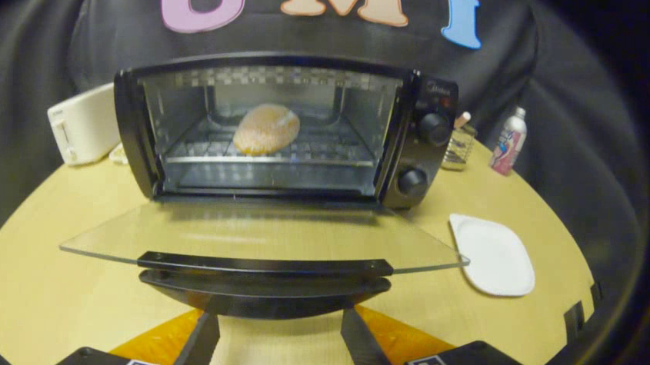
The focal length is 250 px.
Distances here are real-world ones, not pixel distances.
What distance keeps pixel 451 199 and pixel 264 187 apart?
300 millimetres

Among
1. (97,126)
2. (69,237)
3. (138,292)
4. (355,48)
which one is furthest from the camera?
(355,48)

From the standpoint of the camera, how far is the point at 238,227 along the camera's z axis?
0.868 feet

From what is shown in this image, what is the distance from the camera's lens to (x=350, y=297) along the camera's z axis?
0.110 m

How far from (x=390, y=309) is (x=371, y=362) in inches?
5.38

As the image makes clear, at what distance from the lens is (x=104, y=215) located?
0.240 m

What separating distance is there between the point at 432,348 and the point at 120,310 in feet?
0.810

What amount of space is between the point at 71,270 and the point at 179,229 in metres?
0.156

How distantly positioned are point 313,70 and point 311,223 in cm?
19.0

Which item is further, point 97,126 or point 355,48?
point 355,48

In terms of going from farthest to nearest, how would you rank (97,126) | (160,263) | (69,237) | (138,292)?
(97,126) > (69,237) > (138,292) > (160,263)

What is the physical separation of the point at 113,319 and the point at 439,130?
1.227 feet

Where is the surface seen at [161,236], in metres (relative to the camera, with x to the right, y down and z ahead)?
(-0.180, 0.065, 0.230)

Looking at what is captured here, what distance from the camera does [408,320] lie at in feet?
0.627

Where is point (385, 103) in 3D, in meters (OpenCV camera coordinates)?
(0.066, -0.097, 0.252)

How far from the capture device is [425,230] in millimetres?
313

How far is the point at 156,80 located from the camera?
0.176m

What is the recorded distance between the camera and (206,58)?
0.173 meters

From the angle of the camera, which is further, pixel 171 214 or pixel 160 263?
pixel 171 214

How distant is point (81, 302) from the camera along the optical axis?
0.425 feet

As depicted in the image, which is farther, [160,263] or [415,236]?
[415,236]

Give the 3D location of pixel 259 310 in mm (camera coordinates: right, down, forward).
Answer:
(-29, 67, 99)

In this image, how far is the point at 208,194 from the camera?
0.846 ft
